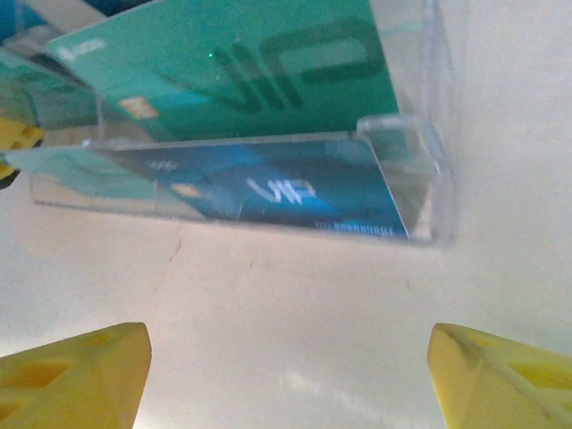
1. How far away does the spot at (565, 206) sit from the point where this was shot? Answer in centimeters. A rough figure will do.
9 centimeters.
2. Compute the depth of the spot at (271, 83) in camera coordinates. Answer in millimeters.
77 millimeters.
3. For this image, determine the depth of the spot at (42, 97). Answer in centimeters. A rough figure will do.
13 centimeters.
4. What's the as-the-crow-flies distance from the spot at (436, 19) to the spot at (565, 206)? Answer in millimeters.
65 millimeters.
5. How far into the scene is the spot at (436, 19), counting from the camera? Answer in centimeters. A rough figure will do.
11 centimeters.
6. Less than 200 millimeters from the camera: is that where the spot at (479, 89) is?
Yes.
